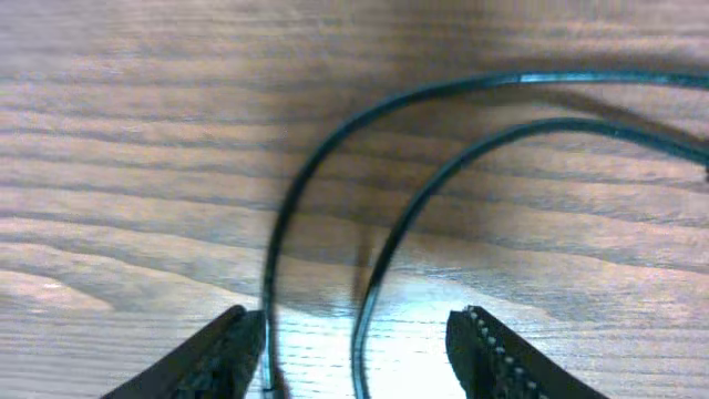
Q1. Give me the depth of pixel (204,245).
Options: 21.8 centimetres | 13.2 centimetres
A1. 13.2 centimetres

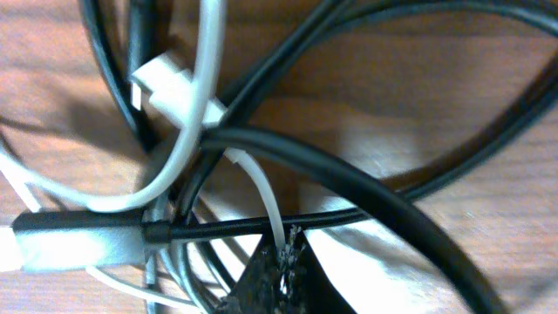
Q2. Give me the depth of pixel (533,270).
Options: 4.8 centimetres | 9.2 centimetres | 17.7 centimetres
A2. 9.2 centimetres

